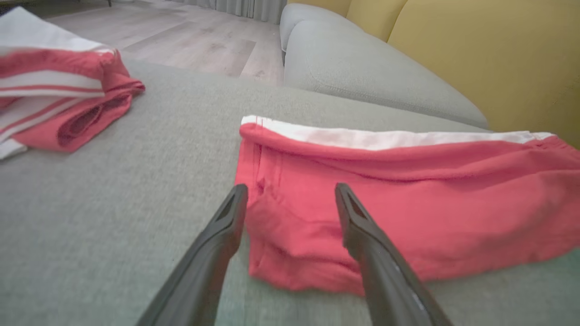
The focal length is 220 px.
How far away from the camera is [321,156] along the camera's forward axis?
0.176m

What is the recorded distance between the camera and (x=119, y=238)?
0.118m

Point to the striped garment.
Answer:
[58, 104]

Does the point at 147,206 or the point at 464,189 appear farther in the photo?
the point at 464,189

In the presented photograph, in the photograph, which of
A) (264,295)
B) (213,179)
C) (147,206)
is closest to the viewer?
(264,295)

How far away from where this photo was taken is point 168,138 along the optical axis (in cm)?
18.2

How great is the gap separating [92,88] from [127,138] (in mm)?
46

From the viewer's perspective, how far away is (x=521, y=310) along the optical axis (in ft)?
0.435

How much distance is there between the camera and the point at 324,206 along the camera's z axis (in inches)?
6.04

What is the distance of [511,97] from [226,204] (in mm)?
865

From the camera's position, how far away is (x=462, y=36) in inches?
31.64

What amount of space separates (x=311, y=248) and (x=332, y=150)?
82mm

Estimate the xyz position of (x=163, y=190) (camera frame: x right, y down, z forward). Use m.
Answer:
(-0.083, 0.012, 0.144)

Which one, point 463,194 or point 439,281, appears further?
point 463,194

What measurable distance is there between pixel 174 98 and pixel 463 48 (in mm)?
1022

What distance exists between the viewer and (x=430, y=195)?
171 mm

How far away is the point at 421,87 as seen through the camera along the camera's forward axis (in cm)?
59.4

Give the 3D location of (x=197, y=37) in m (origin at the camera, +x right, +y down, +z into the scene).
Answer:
(-0.752, -1.101, 1.765)
